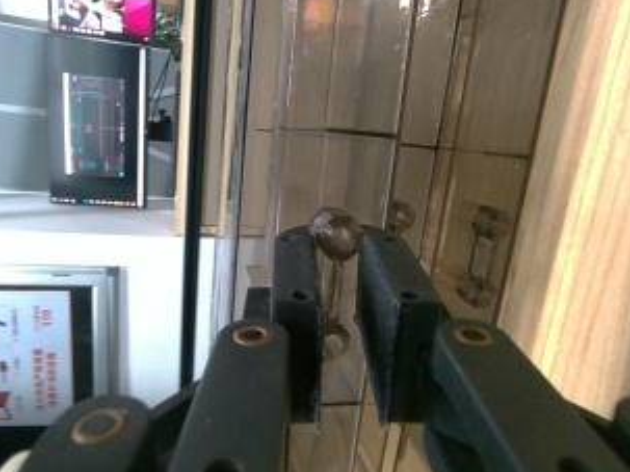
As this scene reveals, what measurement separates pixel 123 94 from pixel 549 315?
1.933 metres

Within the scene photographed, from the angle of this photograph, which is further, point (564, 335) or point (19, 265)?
point (19, 265)

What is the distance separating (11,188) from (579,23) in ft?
7.385

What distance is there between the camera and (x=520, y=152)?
167 mm

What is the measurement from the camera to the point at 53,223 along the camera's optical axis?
144.5cm

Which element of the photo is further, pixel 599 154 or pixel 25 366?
pixel 25 366

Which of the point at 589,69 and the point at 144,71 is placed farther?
the point at 144,71

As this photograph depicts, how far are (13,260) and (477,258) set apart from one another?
1.492 metres

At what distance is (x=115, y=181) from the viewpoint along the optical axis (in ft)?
6.018

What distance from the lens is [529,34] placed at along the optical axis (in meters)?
0.155

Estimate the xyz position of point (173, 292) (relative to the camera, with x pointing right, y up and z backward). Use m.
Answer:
(-0.464, -0.184, -1.453)

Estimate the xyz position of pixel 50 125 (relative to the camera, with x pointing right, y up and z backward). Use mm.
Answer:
(-1050, 438, -1731)

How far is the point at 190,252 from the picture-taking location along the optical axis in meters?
1.148

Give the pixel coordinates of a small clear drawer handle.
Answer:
[333,233]

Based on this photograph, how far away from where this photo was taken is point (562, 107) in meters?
0.158

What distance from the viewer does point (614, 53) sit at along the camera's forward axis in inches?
5.53

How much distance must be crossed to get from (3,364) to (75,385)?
0.226m

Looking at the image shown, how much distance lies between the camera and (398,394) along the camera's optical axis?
0.078 m
